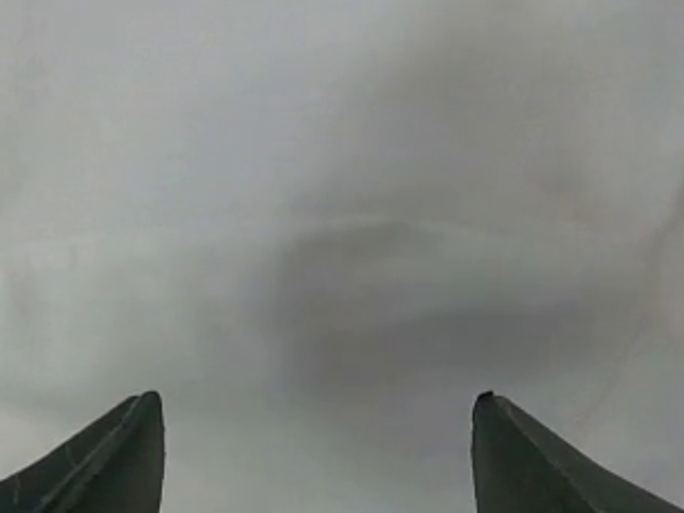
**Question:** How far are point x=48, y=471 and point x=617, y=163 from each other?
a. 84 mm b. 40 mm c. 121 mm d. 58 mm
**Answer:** c. 121 mm

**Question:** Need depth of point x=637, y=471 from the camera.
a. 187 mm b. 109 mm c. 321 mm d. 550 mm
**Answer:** a. 187 mm

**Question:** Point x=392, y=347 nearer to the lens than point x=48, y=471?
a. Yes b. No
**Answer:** b. No

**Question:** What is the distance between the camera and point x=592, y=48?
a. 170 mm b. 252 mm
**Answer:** a. 170 mm

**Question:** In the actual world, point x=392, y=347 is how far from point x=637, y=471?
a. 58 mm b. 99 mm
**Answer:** a. 58 mm

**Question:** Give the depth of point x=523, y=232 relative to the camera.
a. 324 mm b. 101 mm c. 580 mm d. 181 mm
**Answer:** d. 181 mm

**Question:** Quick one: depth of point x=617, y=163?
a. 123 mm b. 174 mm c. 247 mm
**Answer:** b. 174 mm

